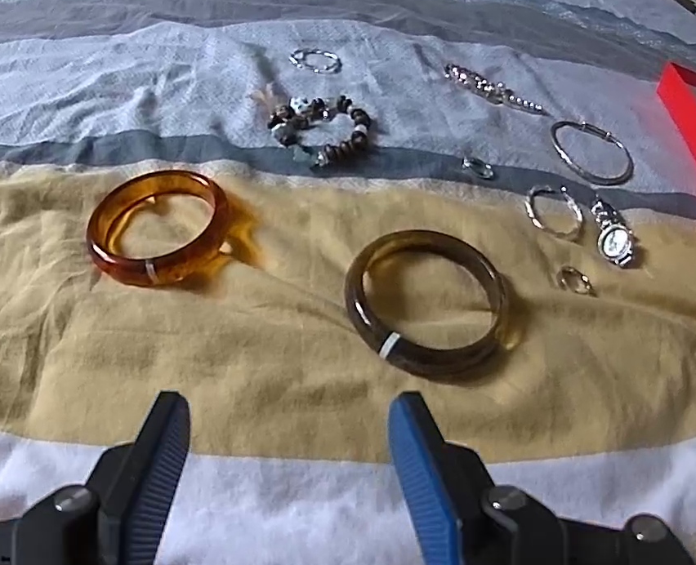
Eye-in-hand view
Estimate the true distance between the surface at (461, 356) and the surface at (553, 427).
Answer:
Roughly 5.1 cm.
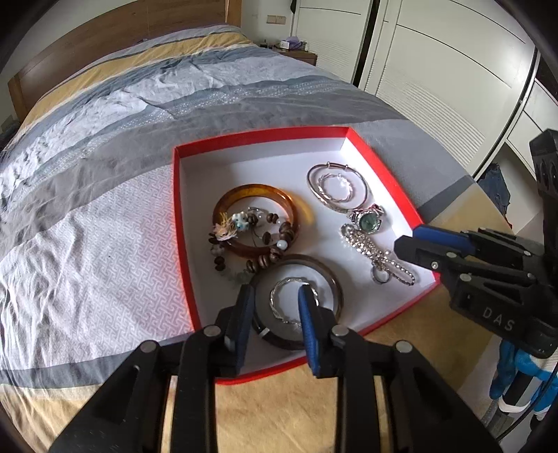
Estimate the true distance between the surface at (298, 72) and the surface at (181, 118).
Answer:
Roughly 40.0 cm.
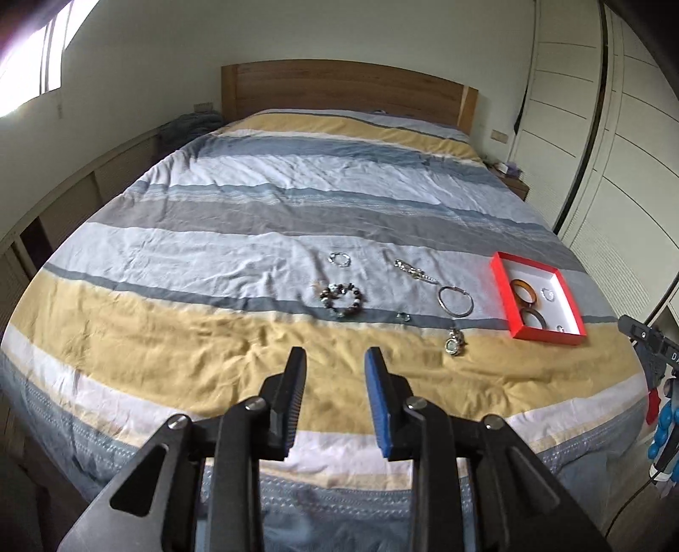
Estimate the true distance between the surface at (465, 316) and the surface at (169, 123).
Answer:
Roughly 216.0 cm.
